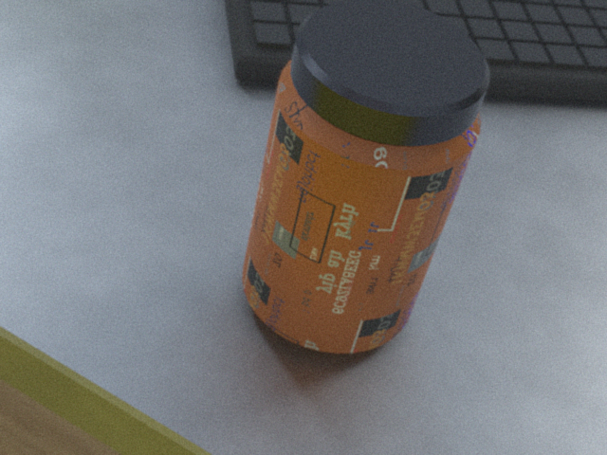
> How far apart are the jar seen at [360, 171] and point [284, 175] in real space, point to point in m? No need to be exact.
0.03 metres
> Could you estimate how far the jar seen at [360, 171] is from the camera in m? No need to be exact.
0.30 metres
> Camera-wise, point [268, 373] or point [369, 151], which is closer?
Point [369, 151]
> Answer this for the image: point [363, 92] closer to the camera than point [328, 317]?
Yes
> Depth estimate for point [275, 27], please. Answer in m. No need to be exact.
0.48 metres
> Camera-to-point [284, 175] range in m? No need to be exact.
0.32 metres
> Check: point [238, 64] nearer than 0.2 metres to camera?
No
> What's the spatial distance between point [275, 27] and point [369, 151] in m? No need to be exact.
0.20 metres
